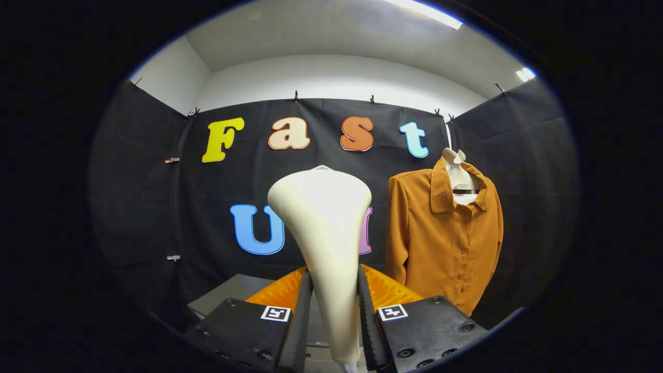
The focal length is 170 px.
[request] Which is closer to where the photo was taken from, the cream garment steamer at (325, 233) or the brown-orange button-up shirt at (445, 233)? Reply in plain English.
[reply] Of the cream garment steamer at (325, 233) and the brown-orange button-up shirt at (445, 233), the camera is closer to the cream garment steamer.
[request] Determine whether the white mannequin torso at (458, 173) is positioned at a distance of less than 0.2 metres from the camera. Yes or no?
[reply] no
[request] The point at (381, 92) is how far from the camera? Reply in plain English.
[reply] The z-distance from the camera to the point at (381, 92) is 1.121 metres.
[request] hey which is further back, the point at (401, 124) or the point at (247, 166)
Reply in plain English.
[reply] Measured from the camera, the farther of the point at (401, 124) and the point at (247, 166) is the point at (401, 124).
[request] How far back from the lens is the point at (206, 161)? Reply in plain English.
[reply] Measured from the camera, the point at (206, 161) is 0.849 metres away.
